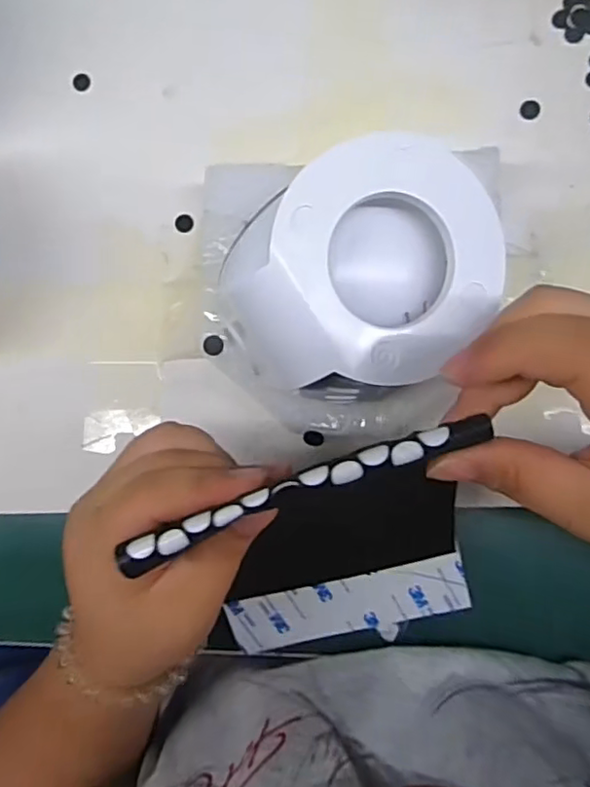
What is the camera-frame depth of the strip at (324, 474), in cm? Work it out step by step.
Opposite edges: (116, 564), (489, 418)
Actual size across the view ~ 12.4 cm
Size in the image = sqrt((489 - 116)**2 + (564 - 418)**2) = 401 px
Focal length ~ 620 px
Distance from the camera = focal length * actual size / size in the image = 620 * 12.4 / 401 = 19.2 cm
